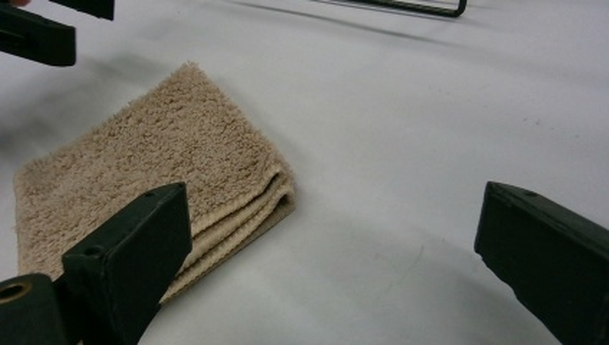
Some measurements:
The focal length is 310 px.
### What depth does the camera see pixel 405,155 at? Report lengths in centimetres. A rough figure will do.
approx. 15 centimetres

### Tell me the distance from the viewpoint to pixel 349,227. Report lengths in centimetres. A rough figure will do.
approx. 13 centimetres

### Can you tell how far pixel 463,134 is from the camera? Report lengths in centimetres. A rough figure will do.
approx. 15 centimetres

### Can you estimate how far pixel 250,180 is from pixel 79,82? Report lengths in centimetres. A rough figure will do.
approx. 23 centimetres

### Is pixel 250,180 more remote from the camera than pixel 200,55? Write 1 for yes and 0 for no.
0

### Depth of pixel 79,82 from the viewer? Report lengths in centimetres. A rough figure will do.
approx. 27 centimetres

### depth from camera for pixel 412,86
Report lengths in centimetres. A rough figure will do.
approx. 17 centimetres

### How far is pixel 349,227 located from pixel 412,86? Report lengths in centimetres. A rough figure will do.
approx. 9 centimetres

